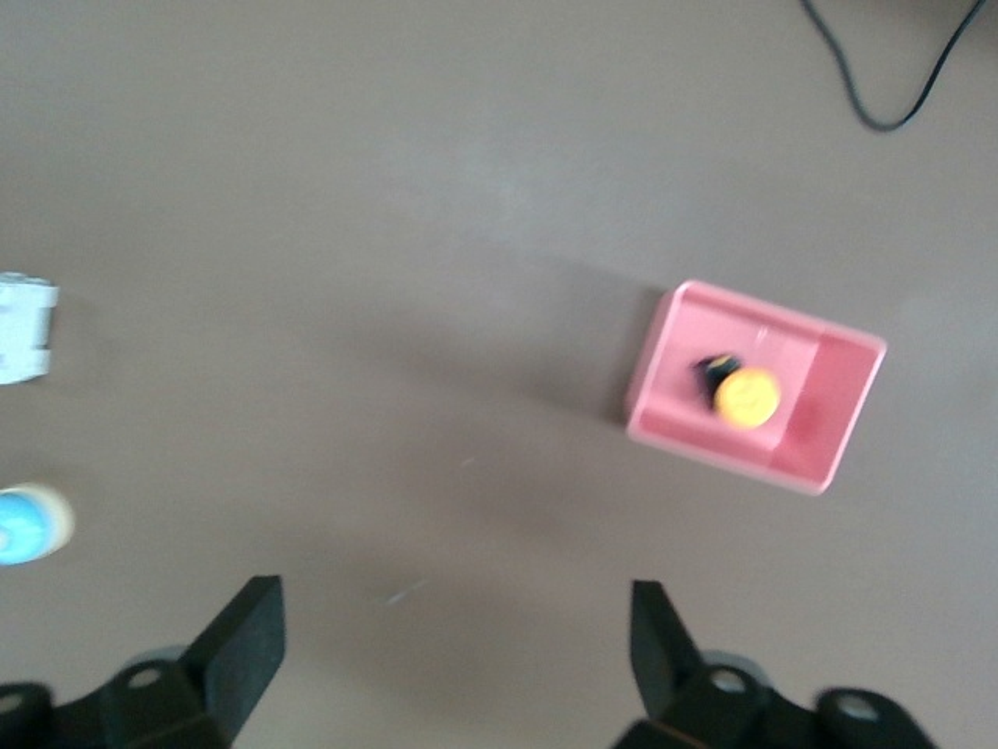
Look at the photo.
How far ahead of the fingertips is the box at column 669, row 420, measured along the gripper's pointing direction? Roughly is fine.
30 cm
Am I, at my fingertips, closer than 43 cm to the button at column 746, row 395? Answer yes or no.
Yes
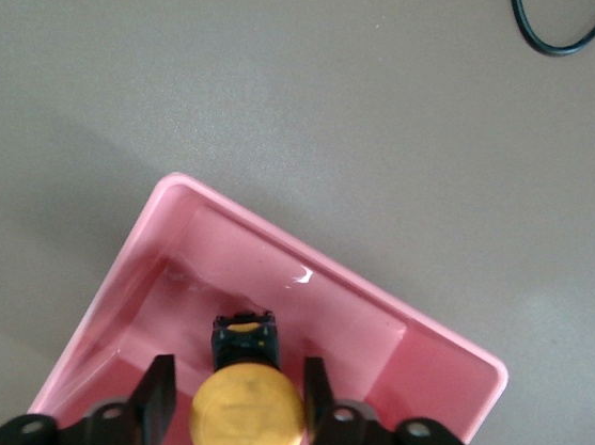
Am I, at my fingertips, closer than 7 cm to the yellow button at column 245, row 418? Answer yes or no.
Yes
